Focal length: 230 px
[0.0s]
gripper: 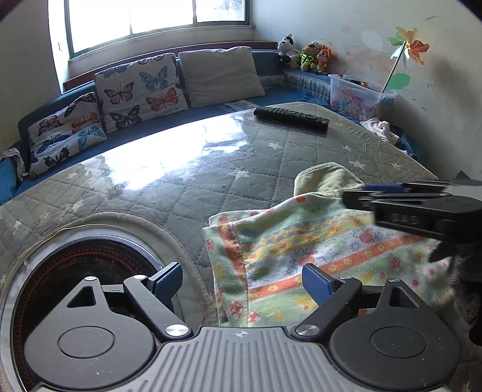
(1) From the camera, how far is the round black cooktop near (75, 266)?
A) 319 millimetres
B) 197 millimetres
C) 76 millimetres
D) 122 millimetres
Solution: B) 197 millimetres
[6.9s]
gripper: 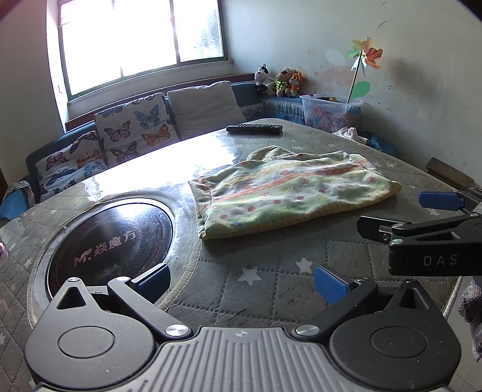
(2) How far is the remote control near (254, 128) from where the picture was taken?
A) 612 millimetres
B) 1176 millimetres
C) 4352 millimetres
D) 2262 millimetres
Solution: A) 612 millimetres
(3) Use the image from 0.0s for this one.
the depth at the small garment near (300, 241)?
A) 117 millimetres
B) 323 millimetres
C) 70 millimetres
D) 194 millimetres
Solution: D) 194 millimetres
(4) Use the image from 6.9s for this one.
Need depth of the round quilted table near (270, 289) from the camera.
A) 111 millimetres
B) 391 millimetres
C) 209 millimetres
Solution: C) 209 millimetres
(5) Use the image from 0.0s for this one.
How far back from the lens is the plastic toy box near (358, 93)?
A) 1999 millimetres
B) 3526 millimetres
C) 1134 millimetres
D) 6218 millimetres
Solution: C) 1134 millimetres
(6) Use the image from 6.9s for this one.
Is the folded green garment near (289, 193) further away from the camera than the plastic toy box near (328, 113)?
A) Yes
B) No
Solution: B) No
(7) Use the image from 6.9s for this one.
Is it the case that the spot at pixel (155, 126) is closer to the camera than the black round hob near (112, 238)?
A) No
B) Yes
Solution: A) No
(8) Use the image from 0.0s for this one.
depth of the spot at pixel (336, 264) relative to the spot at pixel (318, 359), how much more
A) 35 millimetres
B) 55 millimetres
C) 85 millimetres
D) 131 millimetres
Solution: D) 131 millimetres
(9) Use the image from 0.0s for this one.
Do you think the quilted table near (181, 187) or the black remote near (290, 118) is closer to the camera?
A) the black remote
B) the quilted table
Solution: B) the quilted table
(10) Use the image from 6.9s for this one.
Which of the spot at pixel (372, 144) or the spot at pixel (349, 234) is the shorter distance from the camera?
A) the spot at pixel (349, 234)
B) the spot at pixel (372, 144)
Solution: A) the spot at pixel (349, 234)
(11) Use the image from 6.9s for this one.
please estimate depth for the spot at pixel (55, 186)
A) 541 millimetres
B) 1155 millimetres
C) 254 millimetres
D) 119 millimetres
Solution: B) 1155 millimetres
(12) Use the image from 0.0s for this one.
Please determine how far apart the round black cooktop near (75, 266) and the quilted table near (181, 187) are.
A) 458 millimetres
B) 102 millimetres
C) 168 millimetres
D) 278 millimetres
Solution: C) 168 millimetres
